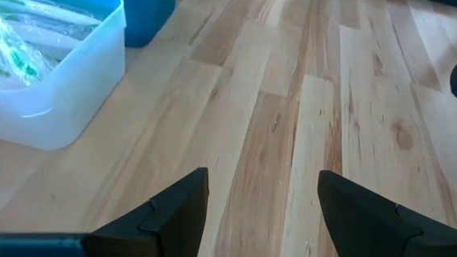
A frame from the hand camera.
Compute the lateral displacement of the blue bin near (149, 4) from the center of the fingertips. A rough figure will do.
About 10 centimetres to the left.
how far till the fingertips are even with the blue bin
A rough figure will do.
Roughly 18 centimetres ahead of the tips.
in the cam frame, jaws up or down toward the blue bin
Head up to aim at the blue bin.
